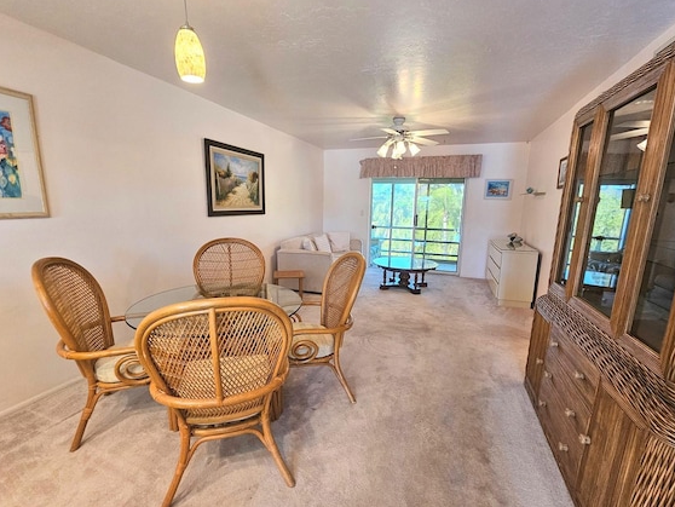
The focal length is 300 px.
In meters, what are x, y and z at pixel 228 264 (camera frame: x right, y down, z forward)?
(-0.97, 0.10, 2.67)

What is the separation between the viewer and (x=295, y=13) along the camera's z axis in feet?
5.47

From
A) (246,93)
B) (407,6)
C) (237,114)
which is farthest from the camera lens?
(237,114)

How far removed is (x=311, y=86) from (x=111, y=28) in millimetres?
1434

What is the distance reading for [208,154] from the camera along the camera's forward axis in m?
3.22

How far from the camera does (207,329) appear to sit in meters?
1.07

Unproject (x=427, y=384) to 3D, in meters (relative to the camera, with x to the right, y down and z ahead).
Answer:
(0.67, 0.98, 2.23)

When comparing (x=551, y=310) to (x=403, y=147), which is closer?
(x=551, y=310)

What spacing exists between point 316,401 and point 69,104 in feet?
8.56

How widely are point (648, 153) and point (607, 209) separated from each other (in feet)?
1.40

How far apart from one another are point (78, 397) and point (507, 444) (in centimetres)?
274

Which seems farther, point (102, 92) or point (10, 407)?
point (102, 92)

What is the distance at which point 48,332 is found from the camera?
203 cm

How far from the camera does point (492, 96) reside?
2.90 m

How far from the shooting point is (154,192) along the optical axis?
2675 millimetres

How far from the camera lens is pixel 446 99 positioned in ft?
9.91

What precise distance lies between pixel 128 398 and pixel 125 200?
1.50m

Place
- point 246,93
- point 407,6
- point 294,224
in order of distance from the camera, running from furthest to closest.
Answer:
point 294,224
point 246,93
point 407,6

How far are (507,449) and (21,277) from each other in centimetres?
306

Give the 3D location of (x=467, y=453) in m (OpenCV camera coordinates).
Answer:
(0.70, 1.08, 1.60)

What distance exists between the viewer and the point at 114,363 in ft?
5.29

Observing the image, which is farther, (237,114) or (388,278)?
(388,278)

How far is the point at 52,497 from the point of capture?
1.33m
